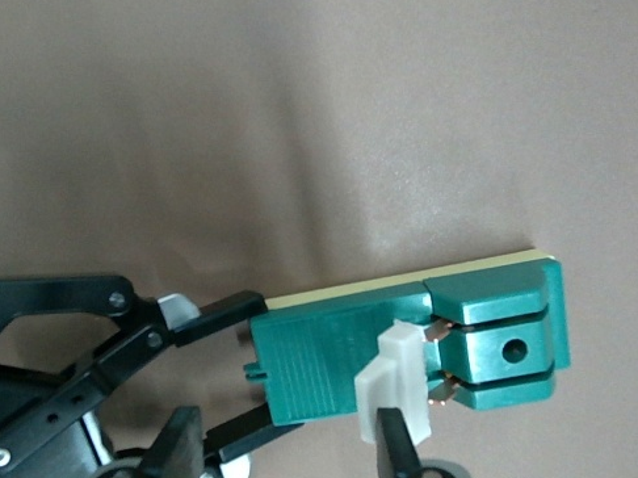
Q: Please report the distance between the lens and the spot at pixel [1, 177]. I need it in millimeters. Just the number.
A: 208
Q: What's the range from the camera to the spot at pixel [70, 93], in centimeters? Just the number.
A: 20.4
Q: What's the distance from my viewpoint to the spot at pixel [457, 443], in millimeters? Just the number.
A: 227
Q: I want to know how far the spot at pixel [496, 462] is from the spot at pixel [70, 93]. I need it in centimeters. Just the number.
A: 24.4
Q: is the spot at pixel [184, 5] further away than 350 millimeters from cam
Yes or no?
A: No.
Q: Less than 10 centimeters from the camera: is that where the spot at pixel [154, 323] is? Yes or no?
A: No.
